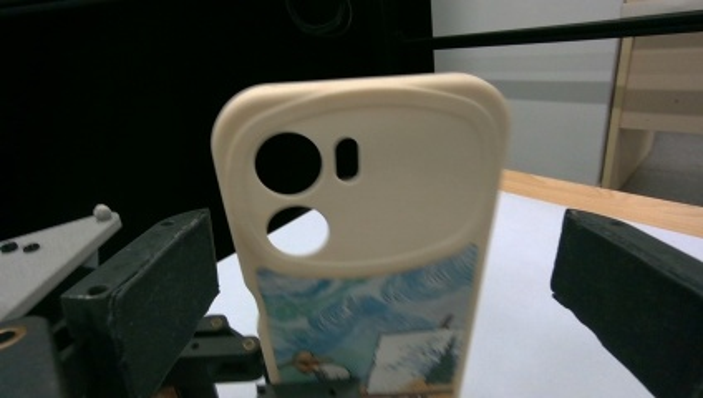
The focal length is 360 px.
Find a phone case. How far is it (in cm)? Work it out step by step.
Position in the image: (367, 302)
Edges: (232, 235), (488, 235)
Size in pixels = 488 - 232 = 256 px
True size ~ 7.7 cm
Distance from the camera = focal length * true size / size in pixels = 360 * 7.7 / 256 = 10.8 cm
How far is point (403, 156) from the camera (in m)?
0.096
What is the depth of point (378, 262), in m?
0.112
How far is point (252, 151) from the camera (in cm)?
9.4
